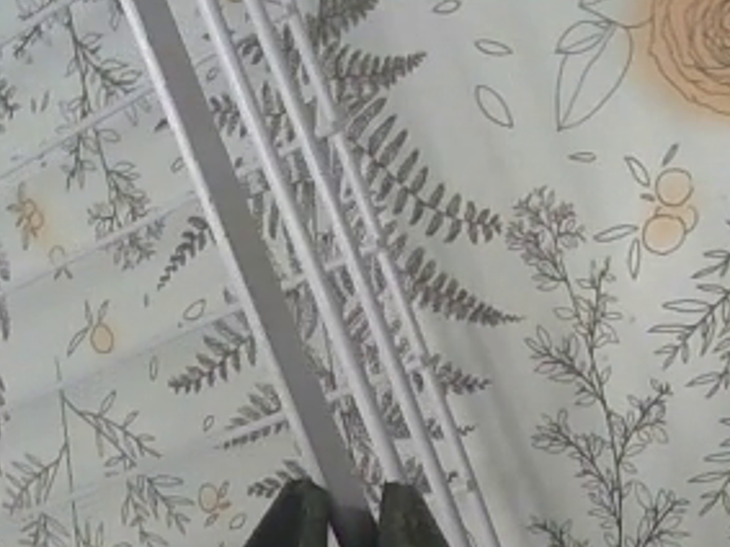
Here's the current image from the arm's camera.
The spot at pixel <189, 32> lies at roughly 28 cm from the camera.
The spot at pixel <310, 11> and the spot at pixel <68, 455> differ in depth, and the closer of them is the spot at pixel <310, 11>.
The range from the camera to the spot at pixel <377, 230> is 26 cm.
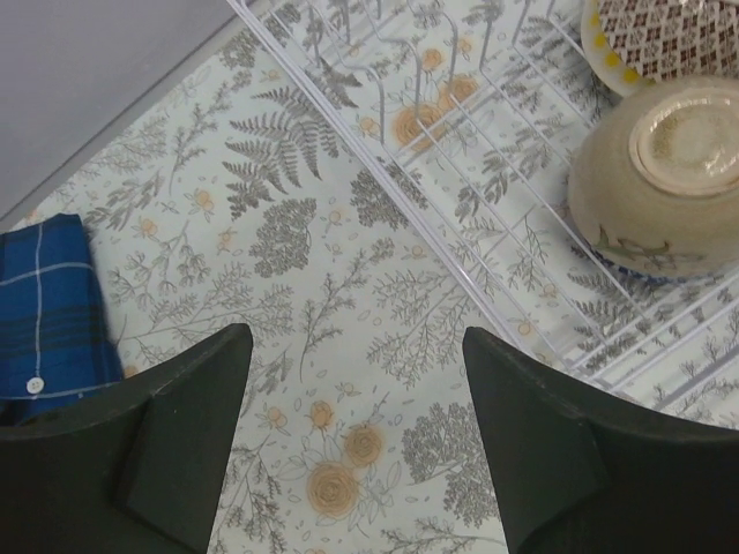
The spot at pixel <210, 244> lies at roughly 39 cm from the camera.
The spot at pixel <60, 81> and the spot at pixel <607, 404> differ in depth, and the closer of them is the spot at pixel <607, 404>.
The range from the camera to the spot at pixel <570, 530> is 8 cm.
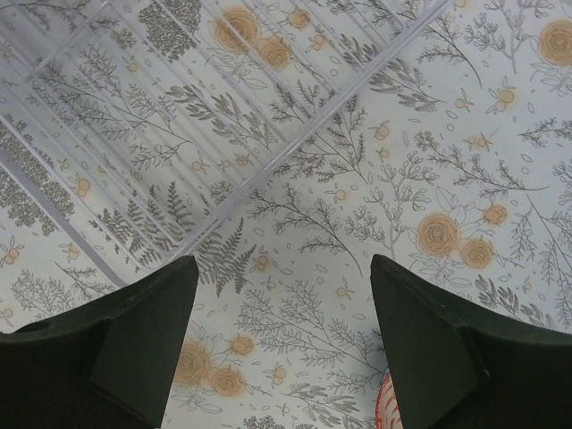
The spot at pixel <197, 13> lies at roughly 32 cm from the camera.
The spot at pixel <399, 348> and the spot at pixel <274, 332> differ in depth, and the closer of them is the spot at pixel <399, 348>.
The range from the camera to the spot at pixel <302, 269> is 33 cm.
